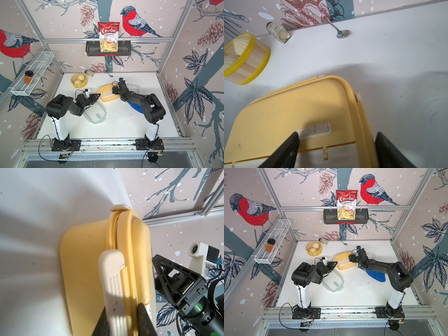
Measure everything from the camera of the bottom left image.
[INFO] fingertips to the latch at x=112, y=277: 4.3 cm
